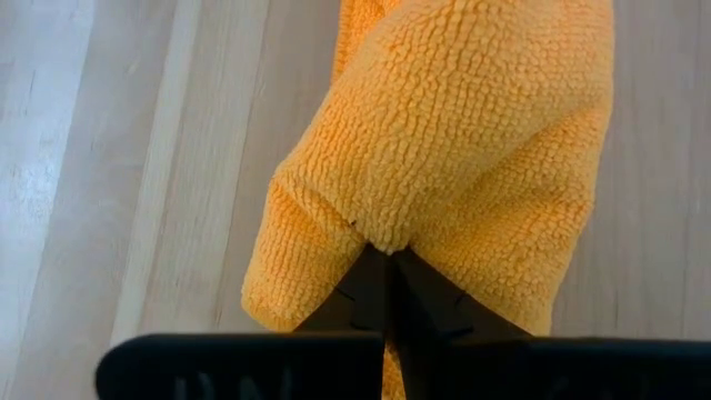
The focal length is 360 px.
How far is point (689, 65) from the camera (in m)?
0.098
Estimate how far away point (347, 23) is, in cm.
11.4
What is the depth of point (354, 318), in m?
0.063
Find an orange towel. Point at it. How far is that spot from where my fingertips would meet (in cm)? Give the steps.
Where the fingertips would meet: at (392, 266), depth: about 11.0 cm
Orange towel: at (440, 165), depth: about 8.4 cm
Forward = object depth - fingertip depth = 8.4 - 11.0 = -2.6 cm
Right of the fingertips: about 0.9 cm
Down from the fingertips: about -2.8 cm
Distance = sqrt(forward^2 + right^2 + down^2) = sqrt((-2.6)^2 + 0.9^2 + (-2.8)^2) = 3.9 cm
